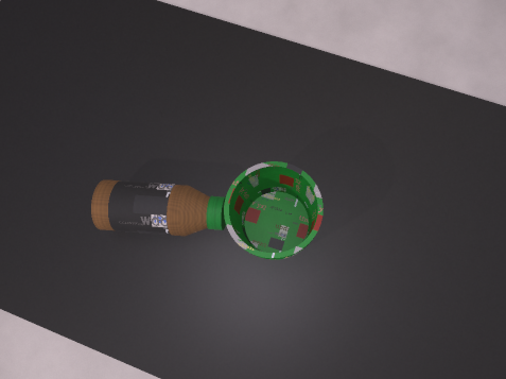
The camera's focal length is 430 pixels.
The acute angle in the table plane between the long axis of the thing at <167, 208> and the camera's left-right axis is 6 deg.
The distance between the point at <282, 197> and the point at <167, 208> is 4.3 in.
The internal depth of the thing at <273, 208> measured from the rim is 2.2 in.
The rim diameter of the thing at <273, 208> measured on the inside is 2.9 in.
